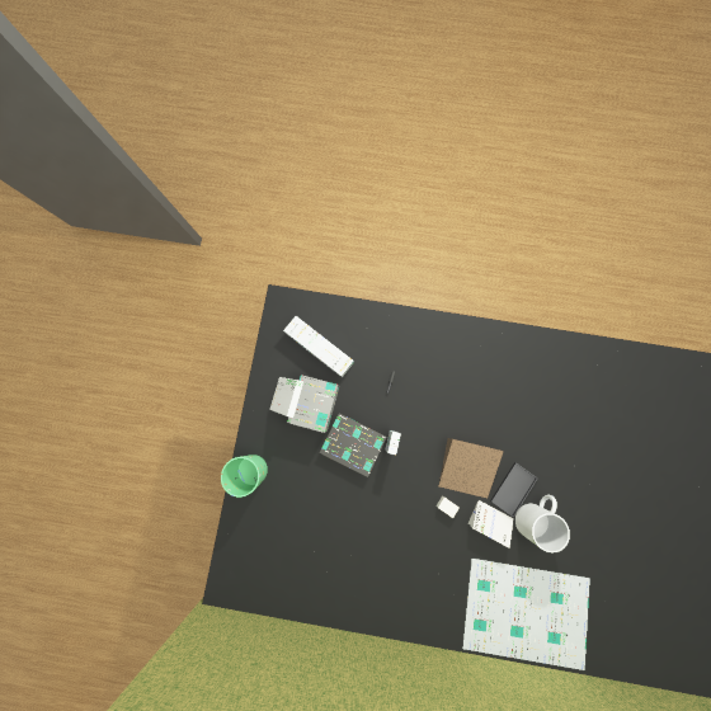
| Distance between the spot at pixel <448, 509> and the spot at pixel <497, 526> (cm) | 13 |
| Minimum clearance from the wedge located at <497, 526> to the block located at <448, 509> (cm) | 4 |
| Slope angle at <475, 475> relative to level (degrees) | 23 |
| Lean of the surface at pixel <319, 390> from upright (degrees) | 90 |
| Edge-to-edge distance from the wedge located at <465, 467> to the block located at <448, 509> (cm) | 2 |
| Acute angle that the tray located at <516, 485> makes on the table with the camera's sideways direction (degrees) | 54 |
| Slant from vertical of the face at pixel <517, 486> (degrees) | 90 |
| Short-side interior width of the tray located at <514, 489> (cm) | 6 |
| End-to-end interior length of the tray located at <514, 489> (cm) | 11 |
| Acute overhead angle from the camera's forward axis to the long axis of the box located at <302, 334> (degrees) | 49 |
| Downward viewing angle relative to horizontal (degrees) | 81 |
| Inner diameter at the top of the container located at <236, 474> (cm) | 8 |
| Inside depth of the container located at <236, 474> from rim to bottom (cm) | 10 |
